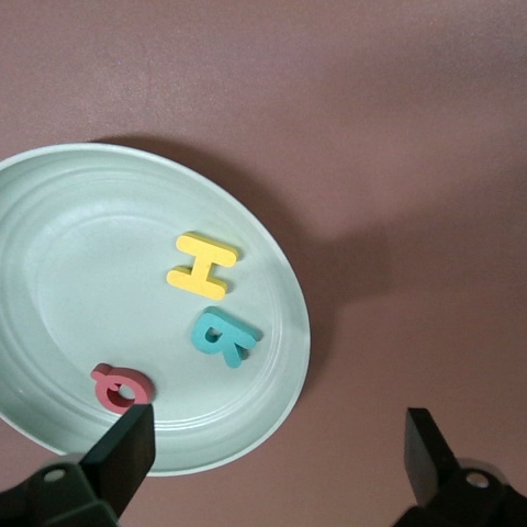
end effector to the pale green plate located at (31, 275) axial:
7.7 centimetres
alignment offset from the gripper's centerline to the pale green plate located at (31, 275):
left by 14.5 centimetres, then up by 5.2 centimetres
